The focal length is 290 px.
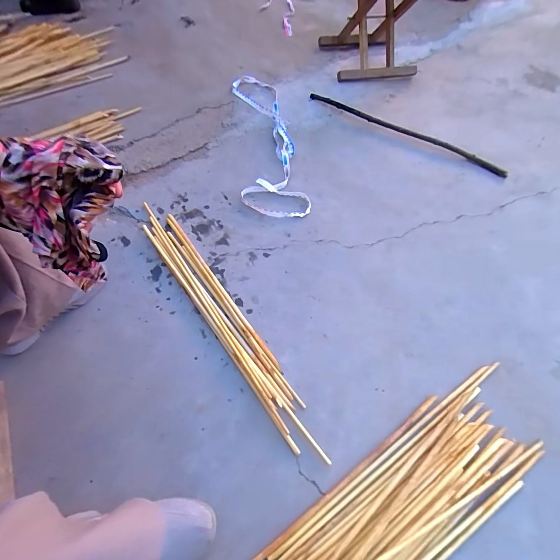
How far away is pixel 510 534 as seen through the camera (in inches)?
18.33

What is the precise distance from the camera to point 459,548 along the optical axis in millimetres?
462

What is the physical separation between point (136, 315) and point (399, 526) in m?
0.613

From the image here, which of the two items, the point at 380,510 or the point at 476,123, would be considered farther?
the point at 476,123

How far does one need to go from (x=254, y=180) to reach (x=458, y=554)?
86.7 centimetres

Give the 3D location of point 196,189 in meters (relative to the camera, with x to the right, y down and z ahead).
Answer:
(-0.231, -0.248, 0.796)

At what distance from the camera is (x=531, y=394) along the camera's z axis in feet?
1.846

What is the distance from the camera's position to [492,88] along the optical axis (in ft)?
3.401

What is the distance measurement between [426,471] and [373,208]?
594mm

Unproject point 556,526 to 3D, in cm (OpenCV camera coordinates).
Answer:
(44.7, 39.9, 46.8)

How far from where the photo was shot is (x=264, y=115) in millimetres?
971

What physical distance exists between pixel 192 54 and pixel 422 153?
92.6 centimetres

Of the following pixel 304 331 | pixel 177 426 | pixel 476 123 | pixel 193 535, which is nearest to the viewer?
pixel 193 535

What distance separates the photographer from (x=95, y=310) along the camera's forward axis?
0.620 meters

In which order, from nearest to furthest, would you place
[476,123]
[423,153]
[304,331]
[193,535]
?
[193,535] → [304,331] → [423,153] → [476,123]

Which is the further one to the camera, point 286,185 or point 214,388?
point 286,185

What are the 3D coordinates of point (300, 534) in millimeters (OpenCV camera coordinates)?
(33, 404, 459)

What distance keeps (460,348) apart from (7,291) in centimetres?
84.0

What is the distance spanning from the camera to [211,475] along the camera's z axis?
498 millimetres

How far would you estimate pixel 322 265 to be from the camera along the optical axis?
704mm

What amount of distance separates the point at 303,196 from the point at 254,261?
0.239m

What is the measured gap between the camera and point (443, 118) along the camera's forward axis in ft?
3.196

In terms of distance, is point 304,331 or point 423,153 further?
point 423,153
